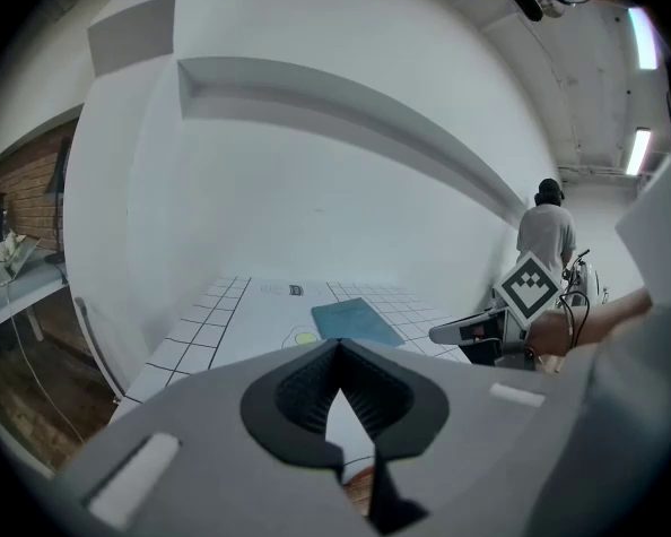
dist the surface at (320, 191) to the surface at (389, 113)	0.422 m
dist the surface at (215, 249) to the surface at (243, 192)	0.226 m
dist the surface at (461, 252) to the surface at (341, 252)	0.802 m
